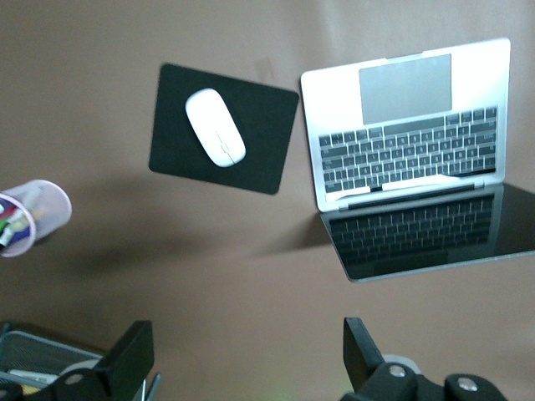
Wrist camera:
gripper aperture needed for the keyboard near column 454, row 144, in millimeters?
85 mm
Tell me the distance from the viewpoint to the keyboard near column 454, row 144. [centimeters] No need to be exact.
50 cm
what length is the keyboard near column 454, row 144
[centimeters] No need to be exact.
27 cm
